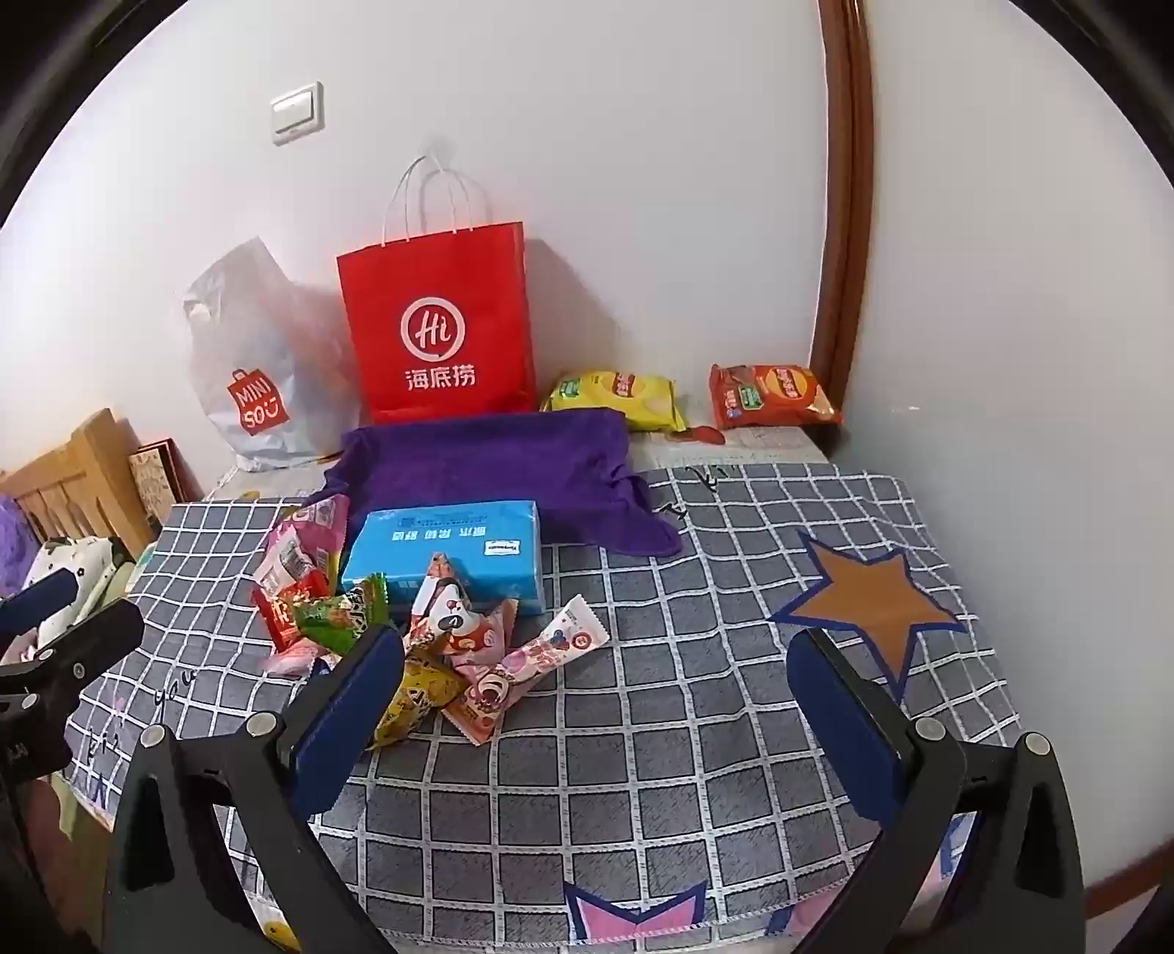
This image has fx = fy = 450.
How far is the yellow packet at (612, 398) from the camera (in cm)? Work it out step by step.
True size ≈ 16.8 cm
Endpoints: (551, 392), (676, 406)
Size in the image = sqrt((676 - 551)^2 + (406 - 392)^2) = 126 px
Distance from the camera = focal length * true size / size in the image = 450 * 16.8 / 126 = 60.0 cm
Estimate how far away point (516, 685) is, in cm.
27.4
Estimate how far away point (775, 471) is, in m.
0.498
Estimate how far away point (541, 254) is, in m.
0.560
